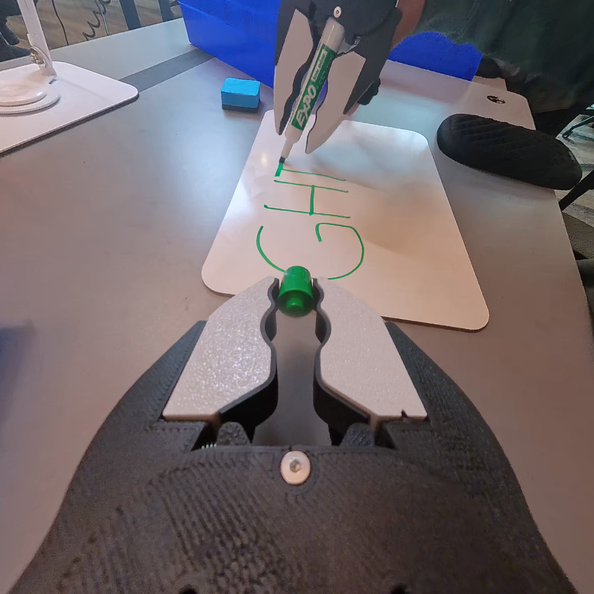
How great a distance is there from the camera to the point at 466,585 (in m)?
0.037

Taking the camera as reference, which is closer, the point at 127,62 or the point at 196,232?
the point at 196,232

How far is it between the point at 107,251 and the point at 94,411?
0.398 ft

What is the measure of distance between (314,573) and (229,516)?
0.016 metres

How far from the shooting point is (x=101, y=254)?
7.61 inches

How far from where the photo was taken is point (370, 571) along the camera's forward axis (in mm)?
38

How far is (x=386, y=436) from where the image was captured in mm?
60

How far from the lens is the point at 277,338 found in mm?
172

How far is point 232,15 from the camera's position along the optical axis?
37.0cm

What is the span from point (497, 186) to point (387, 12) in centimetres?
23.3

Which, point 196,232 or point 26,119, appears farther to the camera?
point 26,119

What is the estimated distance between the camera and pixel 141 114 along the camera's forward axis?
0.313m

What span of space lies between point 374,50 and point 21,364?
335mm

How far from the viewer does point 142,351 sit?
0.516 ft

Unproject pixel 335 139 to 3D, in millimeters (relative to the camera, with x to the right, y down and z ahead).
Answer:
(51, -209, 330)

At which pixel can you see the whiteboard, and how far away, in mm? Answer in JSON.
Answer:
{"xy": [402, 225], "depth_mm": 250}

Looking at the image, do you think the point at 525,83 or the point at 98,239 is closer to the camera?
the point at 98,239

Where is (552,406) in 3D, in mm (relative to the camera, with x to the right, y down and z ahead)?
(170, 73, 166)
